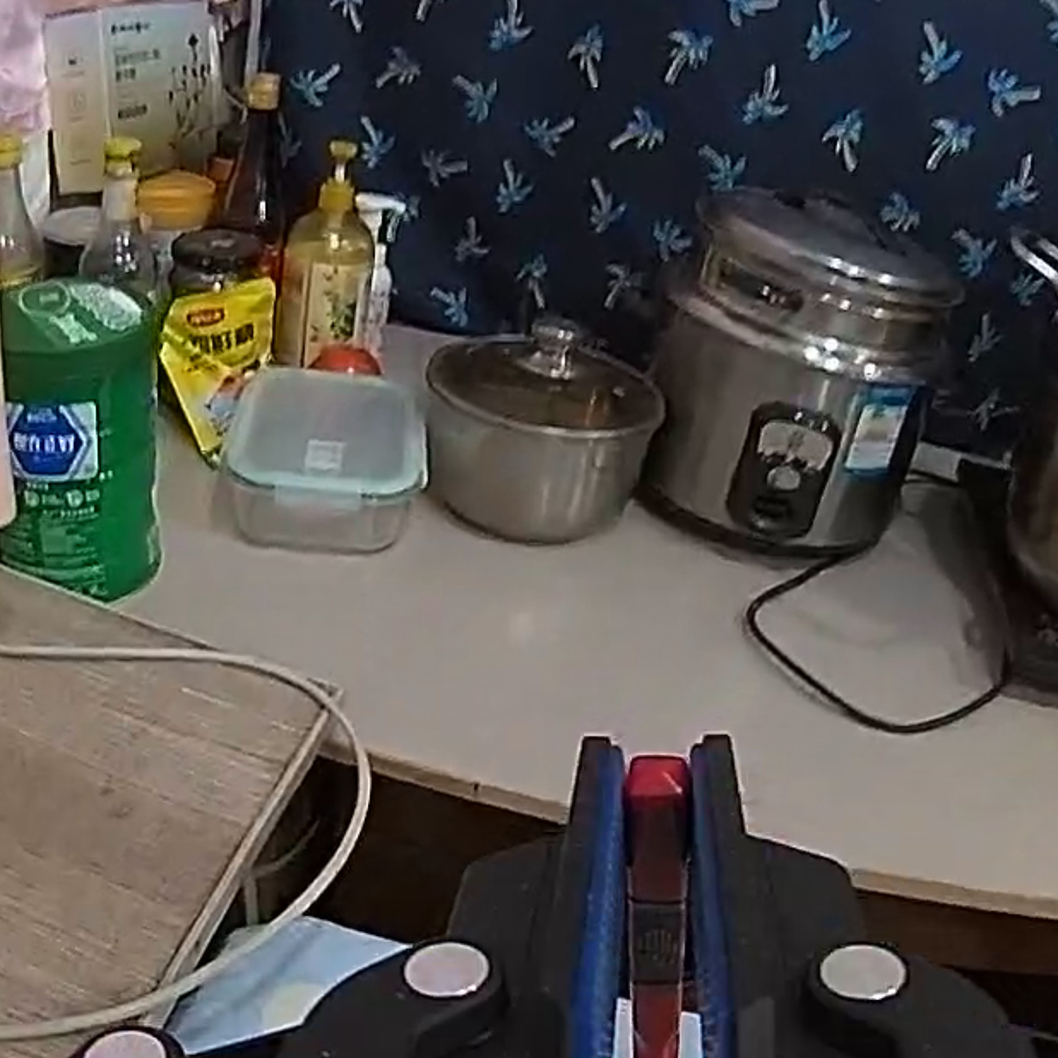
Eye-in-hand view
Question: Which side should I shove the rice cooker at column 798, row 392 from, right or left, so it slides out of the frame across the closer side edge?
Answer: left

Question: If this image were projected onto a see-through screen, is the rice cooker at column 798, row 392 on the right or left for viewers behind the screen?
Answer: left

